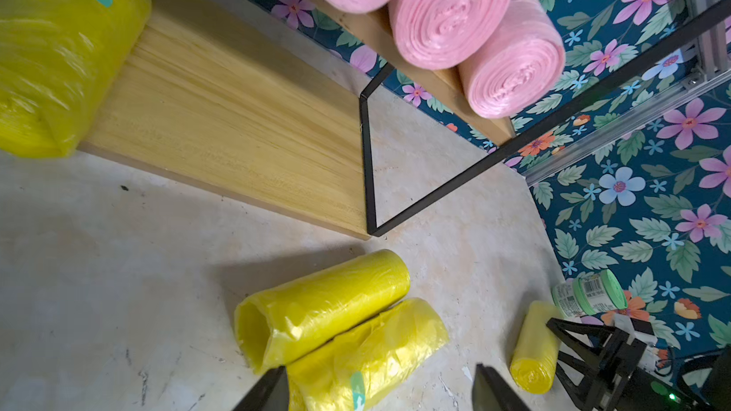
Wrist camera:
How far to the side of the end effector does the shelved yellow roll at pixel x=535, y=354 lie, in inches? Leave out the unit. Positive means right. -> 7.7
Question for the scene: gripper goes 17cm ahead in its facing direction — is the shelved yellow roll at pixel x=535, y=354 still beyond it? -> Yes
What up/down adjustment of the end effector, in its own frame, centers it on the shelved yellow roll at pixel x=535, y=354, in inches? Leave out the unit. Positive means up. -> -9.6
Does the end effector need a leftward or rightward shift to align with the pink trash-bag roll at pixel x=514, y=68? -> right
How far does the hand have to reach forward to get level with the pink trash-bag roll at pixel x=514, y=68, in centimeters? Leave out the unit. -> 10.8
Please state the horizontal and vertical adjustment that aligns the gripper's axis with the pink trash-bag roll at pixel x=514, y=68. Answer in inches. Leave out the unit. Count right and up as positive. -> [2.6, 3.2]
